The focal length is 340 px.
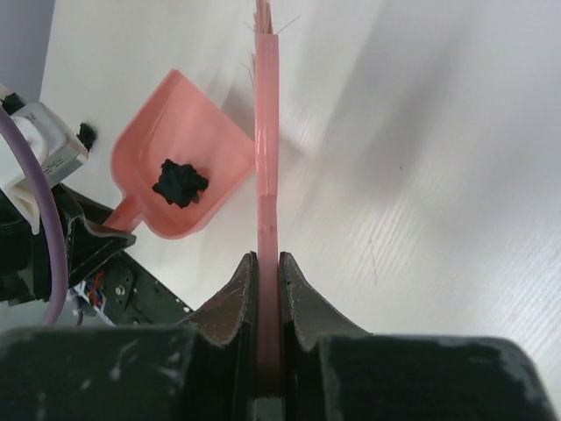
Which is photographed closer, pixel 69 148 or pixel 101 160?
pixel 69 148

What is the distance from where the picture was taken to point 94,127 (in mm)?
518

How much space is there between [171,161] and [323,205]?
159 millimetres

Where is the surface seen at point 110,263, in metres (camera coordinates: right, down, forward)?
(-0.255, 0.075, 0.511)

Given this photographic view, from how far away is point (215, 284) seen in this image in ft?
1.384

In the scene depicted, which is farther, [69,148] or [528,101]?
[528,101]

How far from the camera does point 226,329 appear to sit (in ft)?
0.240

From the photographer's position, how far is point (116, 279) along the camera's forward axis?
1.668 feet

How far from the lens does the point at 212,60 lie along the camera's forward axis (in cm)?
39.6

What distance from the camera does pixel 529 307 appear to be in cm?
26.2

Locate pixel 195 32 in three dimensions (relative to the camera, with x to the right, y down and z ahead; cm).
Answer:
(-10.1, -21.6, 40.5)

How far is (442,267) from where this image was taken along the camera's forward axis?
0.291m

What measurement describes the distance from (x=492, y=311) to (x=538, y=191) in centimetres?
10.1

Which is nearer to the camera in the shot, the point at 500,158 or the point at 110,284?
the point at 500,158

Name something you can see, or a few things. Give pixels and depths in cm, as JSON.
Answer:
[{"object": "dustpan", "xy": [210, 149], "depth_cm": 33.2}, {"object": "pink brush", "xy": [267, 131], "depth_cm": 14.4}, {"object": "scrap", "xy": [181, 181], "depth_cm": 33.4}]

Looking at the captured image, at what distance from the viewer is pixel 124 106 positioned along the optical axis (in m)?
0.480

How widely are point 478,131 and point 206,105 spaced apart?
0.780 ft

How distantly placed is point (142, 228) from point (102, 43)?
27.5 centimetres
